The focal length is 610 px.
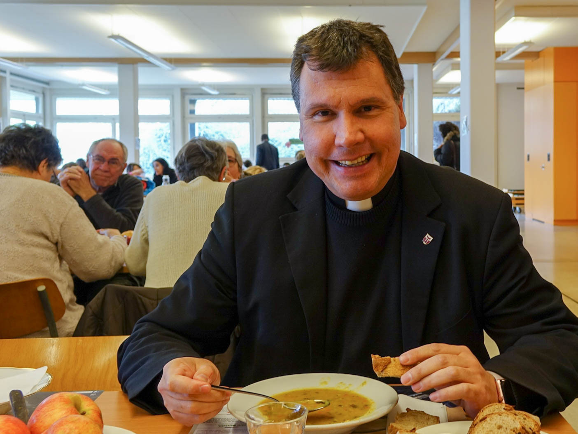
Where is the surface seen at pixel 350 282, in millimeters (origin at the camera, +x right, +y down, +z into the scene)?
(134, 143, 1326)

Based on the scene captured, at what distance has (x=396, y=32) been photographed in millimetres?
10059

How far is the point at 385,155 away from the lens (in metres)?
1.25

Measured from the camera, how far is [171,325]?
4.36ft

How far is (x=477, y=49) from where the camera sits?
7.20 m

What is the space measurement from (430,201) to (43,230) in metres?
2.00

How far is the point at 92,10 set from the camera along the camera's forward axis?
889 centimetres

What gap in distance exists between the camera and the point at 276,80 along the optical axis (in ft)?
53.2

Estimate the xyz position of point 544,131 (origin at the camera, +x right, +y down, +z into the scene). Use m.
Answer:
(5.16, -1.73, 12.02)

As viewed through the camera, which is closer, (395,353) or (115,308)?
(395,353)

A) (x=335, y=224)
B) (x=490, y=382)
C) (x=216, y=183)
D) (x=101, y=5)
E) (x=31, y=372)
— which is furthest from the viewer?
(x=101, y=5)

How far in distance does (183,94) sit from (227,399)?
56.4 feet

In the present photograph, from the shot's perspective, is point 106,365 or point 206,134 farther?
point 206,134

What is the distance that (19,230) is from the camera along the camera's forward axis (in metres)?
2.72

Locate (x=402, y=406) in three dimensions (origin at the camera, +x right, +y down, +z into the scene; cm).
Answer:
(20, 33, 105)

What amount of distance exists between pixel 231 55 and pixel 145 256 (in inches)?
389

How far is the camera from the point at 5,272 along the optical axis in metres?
2.72

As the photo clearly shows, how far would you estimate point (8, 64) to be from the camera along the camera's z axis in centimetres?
1293

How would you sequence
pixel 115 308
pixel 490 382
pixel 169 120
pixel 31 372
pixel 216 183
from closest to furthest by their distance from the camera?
pixel 490 382 < pixel 31 372 < pixel 115 308 < pixel 216 183 < pixel 169 120

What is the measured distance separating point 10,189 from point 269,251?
1822 millimetres

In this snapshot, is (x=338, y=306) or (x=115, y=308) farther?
(x=115, y=308)

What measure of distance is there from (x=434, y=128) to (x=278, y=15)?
11.3 meters

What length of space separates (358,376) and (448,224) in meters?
0.40
